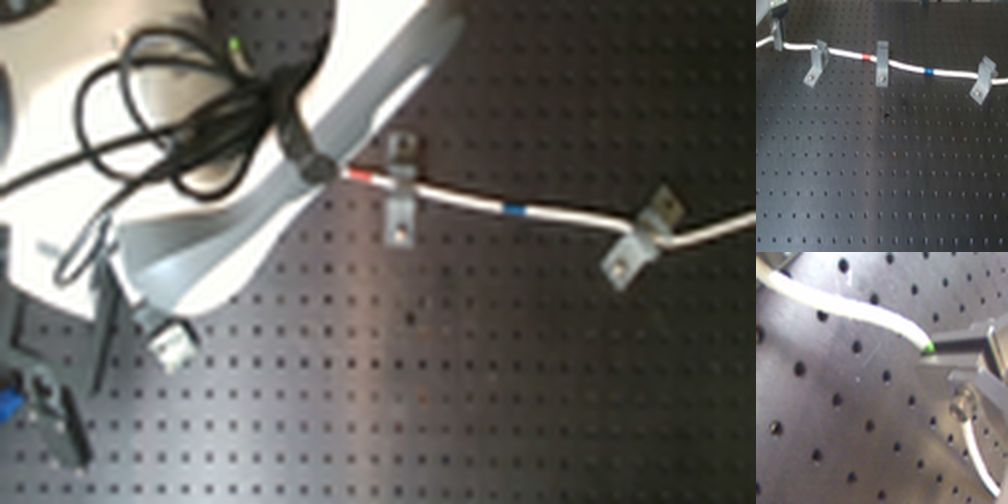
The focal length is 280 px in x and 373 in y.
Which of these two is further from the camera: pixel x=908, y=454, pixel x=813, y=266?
pixel x=908, y=454
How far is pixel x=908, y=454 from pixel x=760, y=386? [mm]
103
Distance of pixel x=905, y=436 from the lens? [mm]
182
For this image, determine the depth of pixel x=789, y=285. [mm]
116
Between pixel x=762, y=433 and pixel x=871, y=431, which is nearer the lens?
pixel x=762, y=433
